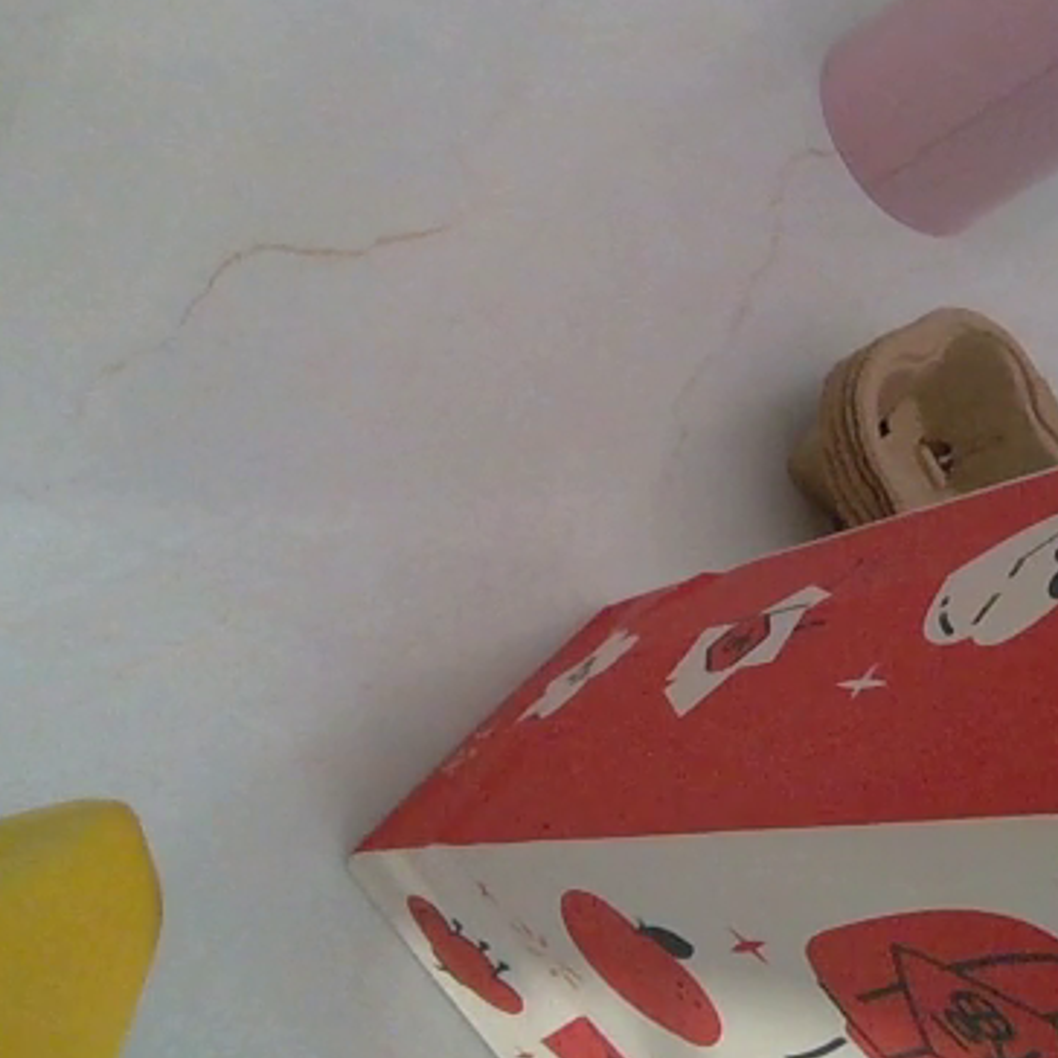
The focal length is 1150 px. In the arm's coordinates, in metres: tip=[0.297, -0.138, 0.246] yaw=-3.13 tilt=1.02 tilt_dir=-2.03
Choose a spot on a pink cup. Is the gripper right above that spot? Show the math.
Pink cup: at (1044, 36)
Going straight down, the gripper lands at: (133, 908)
Offset right in the image ≈ 0.236 m
Offset up in the image ≈ 0.297 m
Image right, in the arm's axes = (cos(yaw), sin(yaw)) = (cos(-3.13), sin(-3.13)) = (-1.000, -0.012)
Image up, in the arm's axes = (-sin(yaw), cos(yaw)) = (0.012, -1.000)
Move = offset right · image right + offset up · image up = 0.236 · (-1.000, -0.012) + 0.297 · (0.012, -1.000) = (-0.232, -0.300) m
Target = tip + move = (0.297, -0.138) + (-0.232, -0.300) = (0.065, -0.438) m
Distance to move = √((-0.232)² + (-0.300)²) = 0.379 m
Lined up (within 0.02 m)? 0.379 ≥ 0.02, so no
